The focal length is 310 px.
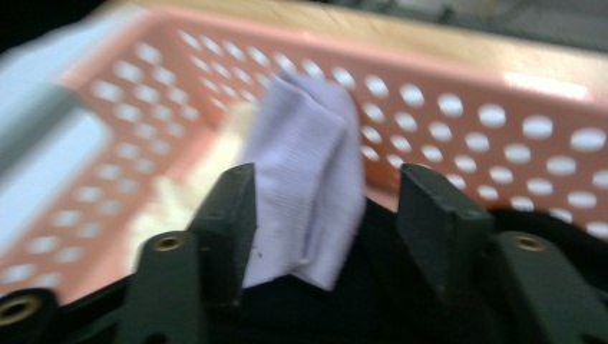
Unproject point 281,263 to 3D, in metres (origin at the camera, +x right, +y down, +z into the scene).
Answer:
(-0.009, 0.039, 0.134)

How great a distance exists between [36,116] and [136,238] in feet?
0.64

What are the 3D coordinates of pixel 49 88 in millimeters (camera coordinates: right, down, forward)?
(-242, -81, 295)

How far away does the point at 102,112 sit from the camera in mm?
153

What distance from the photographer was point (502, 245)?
0.07 meters

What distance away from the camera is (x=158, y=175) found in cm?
19.4

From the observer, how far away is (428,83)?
0.384ft

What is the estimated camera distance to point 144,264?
6.1 cm

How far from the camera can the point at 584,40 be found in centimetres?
106.0

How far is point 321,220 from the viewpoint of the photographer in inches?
5.70

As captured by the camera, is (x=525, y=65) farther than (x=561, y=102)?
Yes

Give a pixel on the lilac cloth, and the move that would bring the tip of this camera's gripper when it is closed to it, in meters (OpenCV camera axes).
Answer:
(309, 172), offset (-0.006, -0.008, 0.019)

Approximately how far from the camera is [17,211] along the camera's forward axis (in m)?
0.23

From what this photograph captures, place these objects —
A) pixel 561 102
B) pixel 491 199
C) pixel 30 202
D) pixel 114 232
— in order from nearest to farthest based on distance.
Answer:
1. pixel 561 102
2. pixel 491 199
3. pixel 114 232
4. pixel 30 202

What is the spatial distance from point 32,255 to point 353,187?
0.15 meters

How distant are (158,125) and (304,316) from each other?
0.438 feet

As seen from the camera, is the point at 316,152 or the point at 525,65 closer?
the point at 316,152

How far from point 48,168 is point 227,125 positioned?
16.0 centimetres
